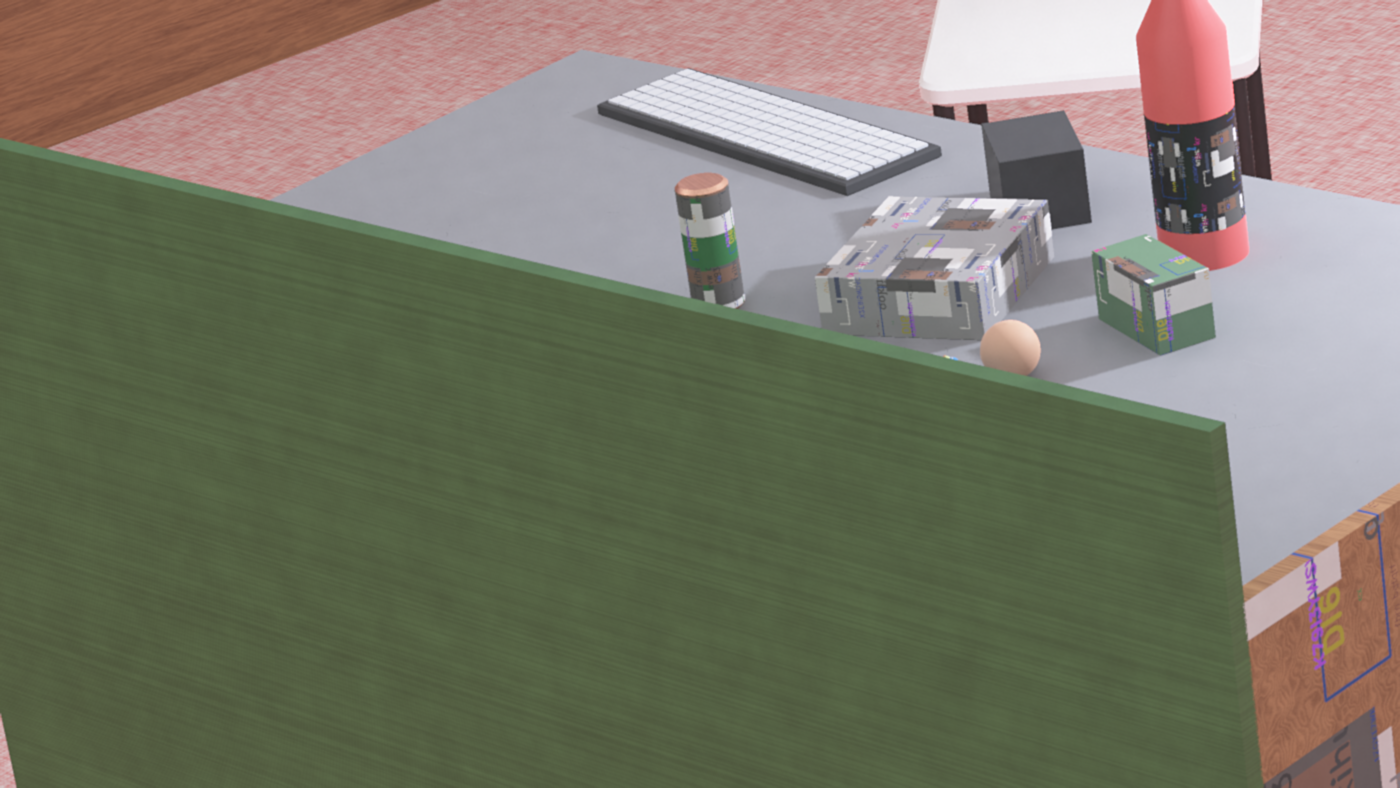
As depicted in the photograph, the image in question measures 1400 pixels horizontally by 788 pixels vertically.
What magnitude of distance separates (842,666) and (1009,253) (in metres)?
0.678

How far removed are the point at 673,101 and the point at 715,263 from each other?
1.935ft

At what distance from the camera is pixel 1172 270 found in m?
4.735

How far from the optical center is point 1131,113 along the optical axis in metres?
7.642

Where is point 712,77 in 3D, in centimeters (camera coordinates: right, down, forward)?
(1.4, -34.9, 556.1)

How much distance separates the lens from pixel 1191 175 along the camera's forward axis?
4.869 metres

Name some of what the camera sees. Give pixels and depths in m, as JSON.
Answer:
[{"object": "box", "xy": [935, 267], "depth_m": 4.850}, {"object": "keyboard", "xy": [770, 131], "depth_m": 5.381}]

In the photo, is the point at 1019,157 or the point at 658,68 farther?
the point at 658,68

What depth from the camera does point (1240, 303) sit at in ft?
15.829

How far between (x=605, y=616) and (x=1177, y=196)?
75.6 cm

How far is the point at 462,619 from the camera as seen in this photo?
15.388ft

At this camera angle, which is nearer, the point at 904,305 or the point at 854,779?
the point at 854,779

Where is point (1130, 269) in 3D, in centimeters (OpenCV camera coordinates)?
(40.6, -11.7, 475.1)

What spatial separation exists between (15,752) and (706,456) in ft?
4.125

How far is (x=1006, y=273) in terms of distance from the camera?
4872mm

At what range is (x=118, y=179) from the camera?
4800mm

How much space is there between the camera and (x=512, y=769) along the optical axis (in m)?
4.727

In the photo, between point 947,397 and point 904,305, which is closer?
point 947,397
